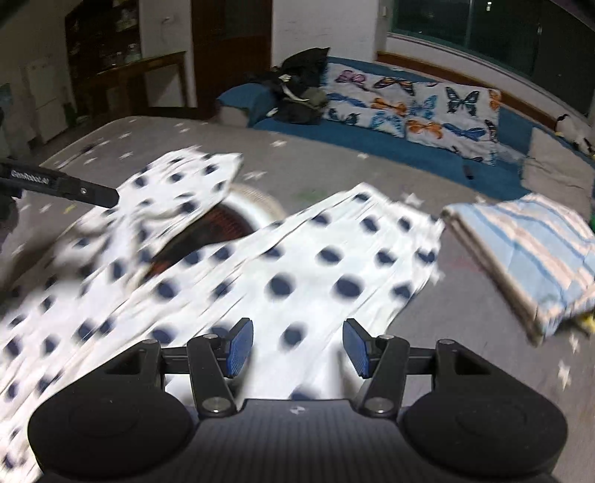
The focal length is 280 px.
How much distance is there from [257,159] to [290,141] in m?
0.09

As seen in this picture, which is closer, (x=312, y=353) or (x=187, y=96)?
(x=312, y=353)

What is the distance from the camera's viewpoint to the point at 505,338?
19.8cm

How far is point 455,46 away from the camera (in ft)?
4.87

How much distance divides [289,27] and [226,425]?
2223mm

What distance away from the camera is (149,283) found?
0.22 meters

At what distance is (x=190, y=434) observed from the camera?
0.05m

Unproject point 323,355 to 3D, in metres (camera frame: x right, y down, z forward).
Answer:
(0.019, 0.069, 0.188)

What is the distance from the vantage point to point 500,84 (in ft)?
4.60

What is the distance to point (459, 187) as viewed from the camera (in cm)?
38.1

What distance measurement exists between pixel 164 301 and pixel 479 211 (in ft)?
1.20

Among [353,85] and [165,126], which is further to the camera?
[353,85]

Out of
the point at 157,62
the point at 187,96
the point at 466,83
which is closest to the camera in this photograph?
the point at 466,83

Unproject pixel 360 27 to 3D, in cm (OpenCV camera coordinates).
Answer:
(43.0, -153.2, 132.9)

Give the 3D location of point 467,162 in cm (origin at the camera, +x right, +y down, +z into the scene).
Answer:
(93.3, -52.0, 124.1)

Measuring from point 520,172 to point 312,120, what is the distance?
132.9cm

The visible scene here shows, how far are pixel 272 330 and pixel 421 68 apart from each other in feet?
7.10

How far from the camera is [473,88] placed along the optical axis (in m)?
1.14

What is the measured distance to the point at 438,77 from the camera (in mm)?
1503

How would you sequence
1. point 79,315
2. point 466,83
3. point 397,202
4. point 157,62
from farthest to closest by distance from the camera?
point 157,62 > point 466,83 > point 397,202 > point 79,315

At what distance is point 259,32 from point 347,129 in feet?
4.08

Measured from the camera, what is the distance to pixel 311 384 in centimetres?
17.2

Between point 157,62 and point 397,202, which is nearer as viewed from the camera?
point 397,202
